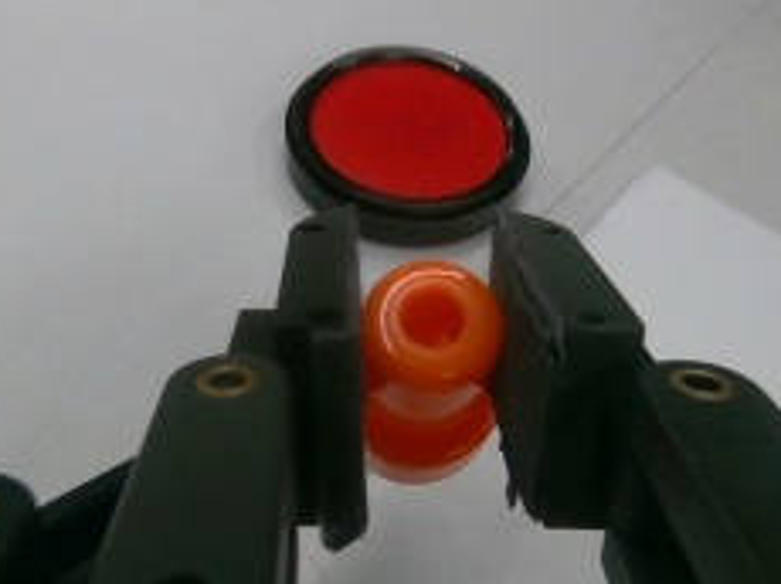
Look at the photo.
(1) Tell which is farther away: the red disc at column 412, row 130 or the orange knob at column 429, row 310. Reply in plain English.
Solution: Of the red disc at column 412, row 130 and the orange knob at column 429, row 310, the one farther from the camera is the red disc.
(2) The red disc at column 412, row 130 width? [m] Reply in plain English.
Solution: The span of the red disc at column 412, row 130 from edge to edge is 0.055 metres.
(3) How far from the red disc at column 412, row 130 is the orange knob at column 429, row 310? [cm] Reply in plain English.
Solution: The distance from the orange knob at column 429, row 310 to the red disc at column 412, row 130 is 11.5 centimetres.
